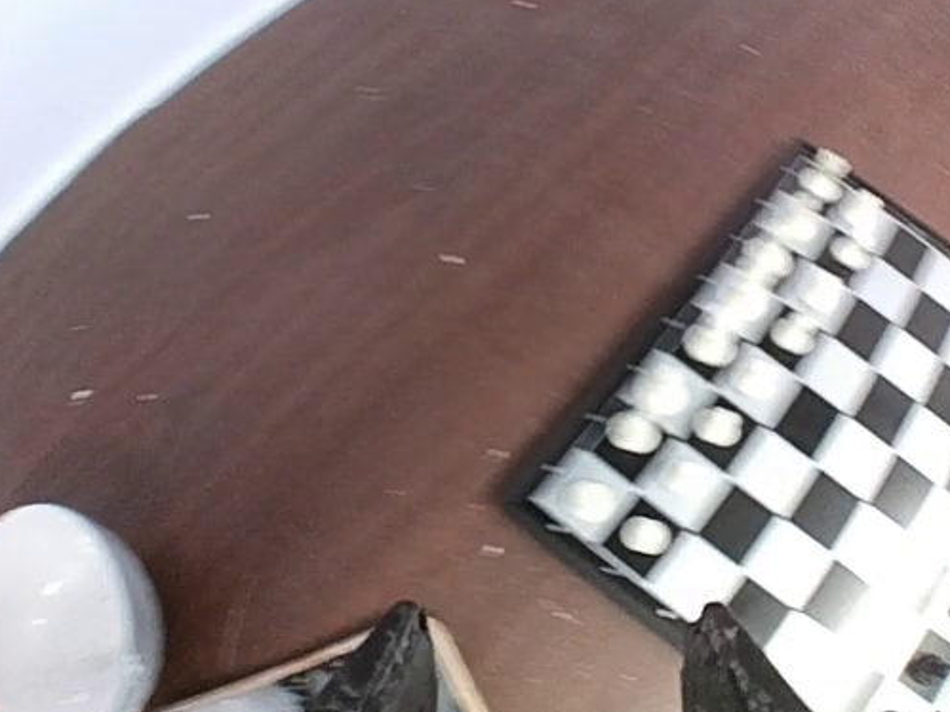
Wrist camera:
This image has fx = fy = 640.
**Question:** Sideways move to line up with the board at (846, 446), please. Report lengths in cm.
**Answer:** Right by 14.3cm.

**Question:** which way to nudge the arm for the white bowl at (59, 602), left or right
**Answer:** Left.

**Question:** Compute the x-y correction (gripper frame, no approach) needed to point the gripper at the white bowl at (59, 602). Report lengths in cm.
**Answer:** Left by 26.8cm, down by 16.4cm.

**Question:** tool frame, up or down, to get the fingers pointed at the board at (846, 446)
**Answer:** Down.

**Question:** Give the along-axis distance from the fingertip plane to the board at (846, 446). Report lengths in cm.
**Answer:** Approx. 17.3cm.

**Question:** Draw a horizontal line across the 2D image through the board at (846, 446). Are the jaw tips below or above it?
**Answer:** Below.

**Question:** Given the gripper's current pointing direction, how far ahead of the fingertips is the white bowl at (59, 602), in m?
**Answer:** Approx. 0.095m.

